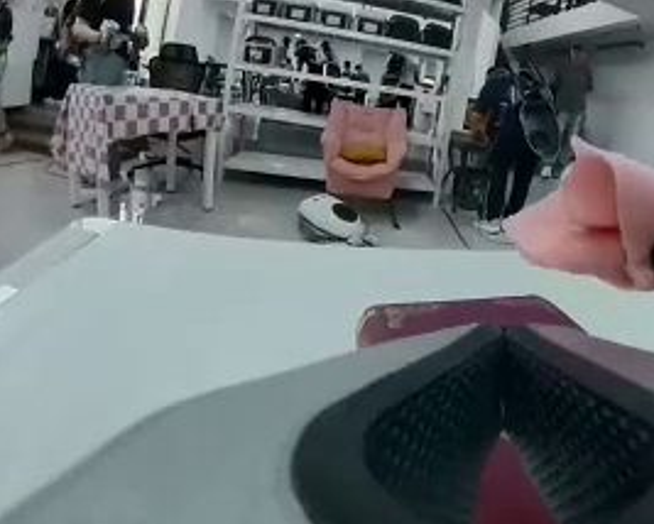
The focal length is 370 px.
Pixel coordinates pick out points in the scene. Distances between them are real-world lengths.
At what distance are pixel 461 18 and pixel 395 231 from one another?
2.25 metres

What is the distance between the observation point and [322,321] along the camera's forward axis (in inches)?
14.91

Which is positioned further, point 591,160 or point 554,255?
point 554,255

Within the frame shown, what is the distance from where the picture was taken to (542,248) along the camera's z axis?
16.0 cm

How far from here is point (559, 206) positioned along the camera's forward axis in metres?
0.15

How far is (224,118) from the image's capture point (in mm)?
2624

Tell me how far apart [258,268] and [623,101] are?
642.4 cm

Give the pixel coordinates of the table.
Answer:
(82, 307)

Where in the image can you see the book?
[464,319]

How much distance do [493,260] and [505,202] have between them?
2.80 metres

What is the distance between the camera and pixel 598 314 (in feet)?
1.20

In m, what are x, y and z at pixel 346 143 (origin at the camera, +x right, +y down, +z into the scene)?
(0.120, -0.936, 2.965)

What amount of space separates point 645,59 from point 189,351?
6.50 m

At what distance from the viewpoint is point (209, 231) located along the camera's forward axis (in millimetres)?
2630

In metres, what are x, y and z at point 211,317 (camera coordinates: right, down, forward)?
(-0.105, 0.051, 0.372)

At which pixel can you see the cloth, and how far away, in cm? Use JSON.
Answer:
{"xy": [589, 219], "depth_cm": 13.7}

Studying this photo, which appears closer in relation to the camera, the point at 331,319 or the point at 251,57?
the point at 331,319

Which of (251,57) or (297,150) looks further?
(297,150)

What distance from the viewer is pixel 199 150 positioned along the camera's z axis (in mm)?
3816

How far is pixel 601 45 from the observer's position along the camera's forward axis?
441.1 centimetres
